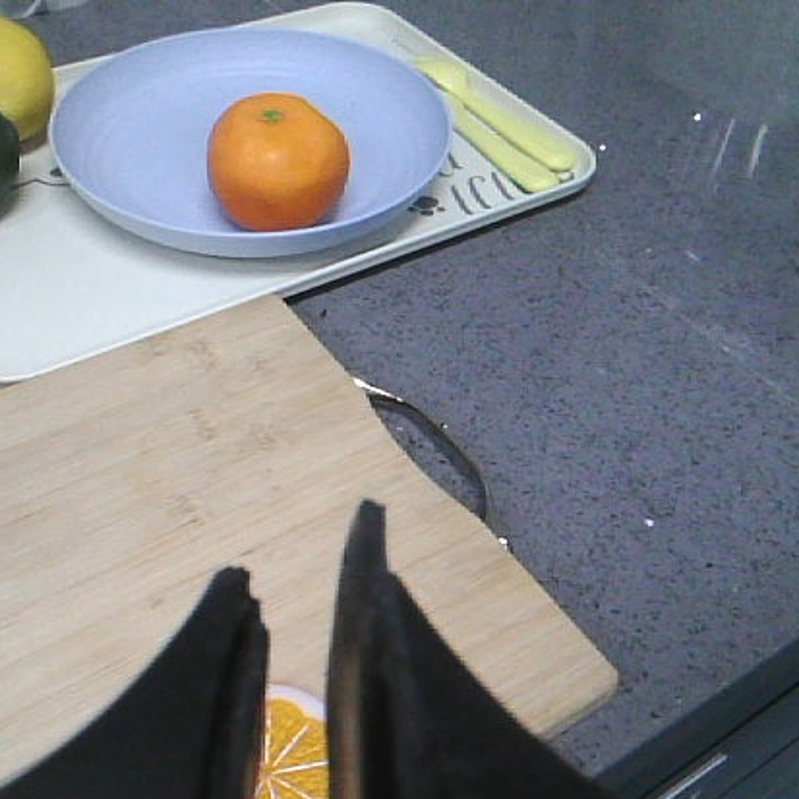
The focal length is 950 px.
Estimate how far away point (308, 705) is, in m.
0.313
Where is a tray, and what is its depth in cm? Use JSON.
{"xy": [469, 190], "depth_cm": 54.2}
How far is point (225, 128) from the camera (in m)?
0.483
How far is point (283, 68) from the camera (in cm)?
61.3
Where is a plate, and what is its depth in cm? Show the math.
Position in the image: (138, 136)
Opposite edges: (53, 143), (449, 143)
Size in pixels = 449 - 53 = 396 px
True size ~ 21.9 cm
Distance = focal length * true size / size in pixels = 950 * 21.9 / 396 = 52.5 cm
